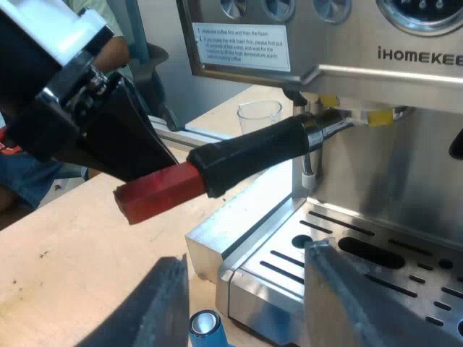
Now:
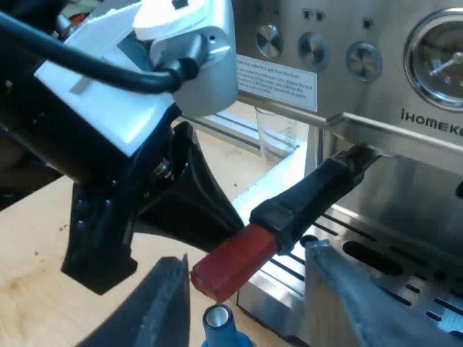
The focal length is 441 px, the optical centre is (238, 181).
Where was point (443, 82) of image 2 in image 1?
[418, 8]
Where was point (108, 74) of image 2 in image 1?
moved
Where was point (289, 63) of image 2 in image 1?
[256, 19]
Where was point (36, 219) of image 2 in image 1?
[16, 248]
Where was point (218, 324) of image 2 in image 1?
[204, 330]
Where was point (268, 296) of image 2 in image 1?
[260, 300]
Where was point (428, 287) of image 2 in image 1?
[434, 277]
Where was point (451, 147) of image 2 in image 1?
[436, 80]
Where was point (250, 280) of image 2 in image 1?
[240, 285]
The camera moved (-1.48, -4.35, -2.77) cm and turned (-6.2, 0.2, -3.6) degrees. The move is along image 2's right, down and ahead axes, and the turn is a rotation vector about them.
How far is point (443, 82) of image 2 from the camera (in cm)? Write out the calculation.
Match in image 1: (418, 8)
Lens distortion: small
With the camera's turn undone = (418, 8) rotated by (6.2, -0.2, 3.6) degrees = (438, -37)
Shift in y = -37 - 82 = -119 px
Pixels from centre = -37 - 181 = -218 px
Depth = (focal length * move down - pixels from centre * move ahead) / shift = (441 * (-4.35) - (-218) * (-2.77)) / (-119) = (-1918.35 - 603.86) / (-119) = -2522.21 / (-119) = 21.2 cm
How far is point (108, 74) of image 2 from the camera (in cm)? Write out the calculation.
Match in image 1: it moved, so can't triangulate
Depth by eye: about 14.6 cm
